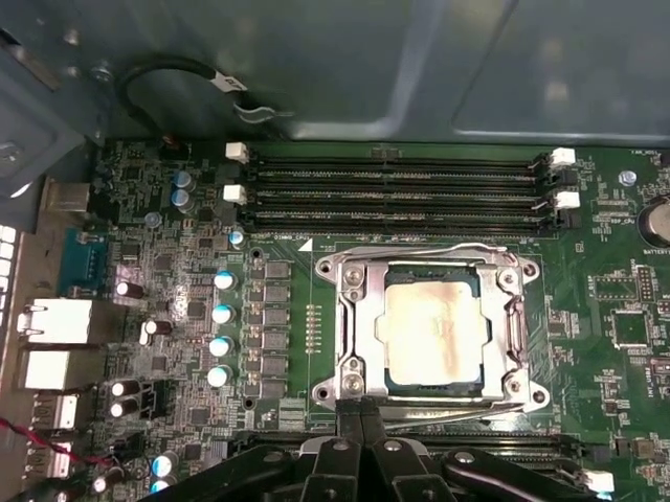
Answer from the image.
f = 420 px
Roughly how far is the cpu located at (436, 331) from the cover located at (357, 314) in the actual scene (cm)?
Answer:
3.4 centimeters
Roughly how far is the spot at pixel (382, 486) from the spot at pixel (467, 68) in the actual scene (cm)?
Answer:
13.9 centimeters
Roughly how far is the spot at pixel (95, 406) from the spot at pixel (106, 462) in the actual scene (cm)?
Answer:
3.0 centimeters
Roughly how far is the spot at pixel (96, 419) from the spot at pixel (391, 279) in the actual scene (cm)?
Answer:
14.1 centimeters
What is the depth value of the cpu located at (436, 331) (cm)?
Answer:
17.7 centimeters
